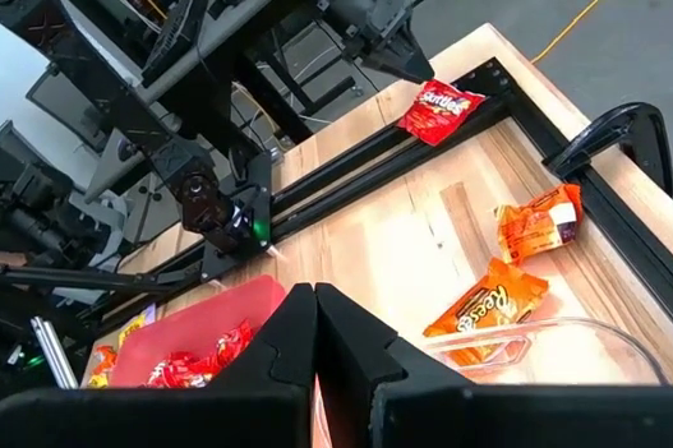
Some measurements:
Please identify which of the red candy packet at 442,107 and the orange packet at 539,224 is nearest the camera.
orange packet

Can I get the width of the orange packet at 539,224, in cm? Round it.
4

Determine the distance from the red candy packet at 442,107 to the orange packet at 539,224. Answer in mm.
193

